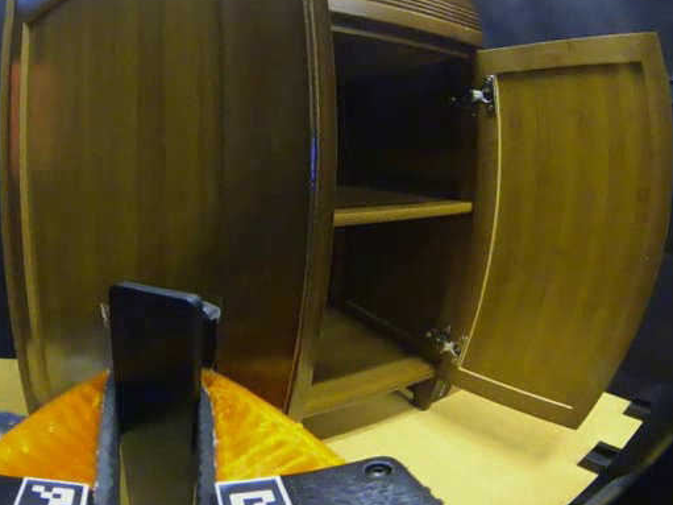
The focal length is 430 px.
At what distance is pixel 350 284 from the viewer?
81.8cm

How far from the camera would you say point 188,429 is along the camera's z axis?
0.113m

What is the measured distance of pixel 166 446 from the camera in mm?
115

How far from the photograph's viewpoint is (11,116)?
0.738ft

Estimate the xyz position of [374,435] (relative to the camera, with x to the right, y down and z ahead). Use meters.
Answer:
(0.081, 0.296, 0.568)

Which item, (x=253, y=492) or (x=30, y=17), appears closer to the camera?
(x=253, y=492)

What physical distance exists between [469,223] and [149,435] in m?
0.500

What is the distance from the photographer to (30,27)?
20.0cm

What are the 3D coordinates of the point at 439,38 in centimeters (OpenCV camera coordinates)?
(14.6, -26.6, 43.7)

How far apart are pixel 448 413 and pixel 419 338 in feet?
0.517

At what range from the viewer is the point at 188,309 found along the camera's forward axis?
10.6 cm

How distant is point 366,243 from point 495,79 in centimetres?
39.8

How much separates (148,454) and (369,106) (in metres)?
0.684

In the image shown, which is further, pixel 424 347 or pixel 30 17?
pixel 424 347

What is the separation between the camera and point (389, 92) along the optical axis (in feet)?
2.099

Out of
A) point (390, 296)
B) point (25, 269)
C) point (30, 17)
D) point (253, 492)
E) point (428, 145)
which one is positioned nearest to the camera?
point (253, 492)

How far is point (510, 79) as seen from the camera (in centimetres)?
44.8

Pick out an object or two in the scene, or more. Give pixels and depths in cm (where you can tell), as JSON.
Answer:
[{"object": "pale wooden counter", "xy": [509, 471]}, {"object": "dark handle", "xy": [156, 365], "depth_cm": 11.0}]
